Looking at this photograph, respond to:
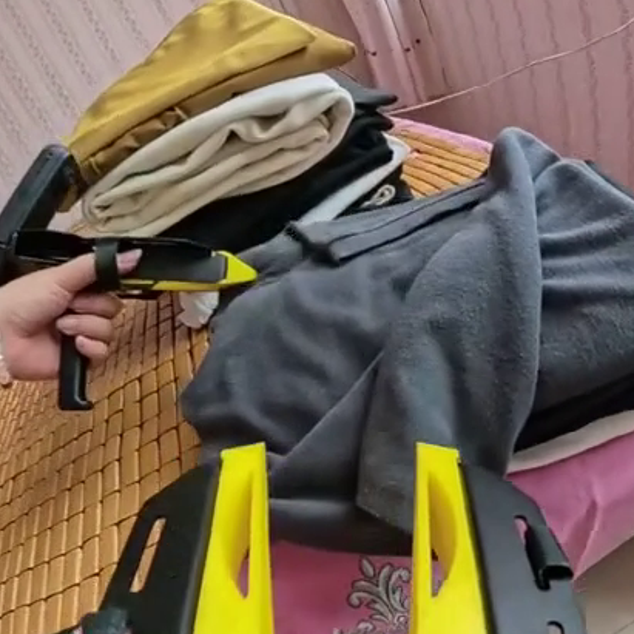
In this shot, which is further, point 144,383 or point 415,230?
point 144,383

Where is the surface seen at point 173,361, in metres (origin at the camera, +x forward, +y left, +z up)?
(0.510, 0.174, -0.048)

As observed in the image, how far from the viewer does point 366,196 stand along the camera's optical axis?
1.908 ft

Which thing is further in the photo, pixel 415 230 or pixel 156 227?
pixel 156 227

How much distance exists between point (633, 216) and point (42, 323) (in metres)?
0.407

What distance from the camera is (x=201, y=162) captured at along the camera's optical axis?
42.8 centimetres

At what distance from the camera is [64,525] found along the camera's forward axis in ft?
1.186

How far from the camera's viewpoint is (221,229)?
0.497 m

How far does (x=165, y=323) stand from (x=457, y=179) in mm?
471

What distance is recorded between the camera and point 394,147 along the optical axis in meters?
0.572

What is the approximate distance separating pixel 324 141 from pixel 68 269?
0.294 m

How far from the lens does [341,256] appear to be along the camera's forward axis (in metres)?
0.327

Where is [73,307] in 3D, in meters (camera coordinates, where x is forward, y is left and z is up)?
(0.313, 0.188, 0.017)

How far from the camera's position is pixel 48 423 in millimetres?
520

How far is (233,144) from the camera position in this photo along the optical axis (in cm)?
43.7

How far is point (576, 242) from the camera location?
0.229m

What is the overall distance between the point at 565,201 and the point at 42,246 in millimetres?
379

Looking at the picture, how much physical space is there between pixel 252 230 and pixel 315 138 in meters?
0.126

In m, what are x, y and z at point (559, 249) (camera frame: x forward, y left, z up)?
(0.233, -0.138, 0.047)

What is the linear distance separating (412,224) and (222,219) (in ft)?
0.800
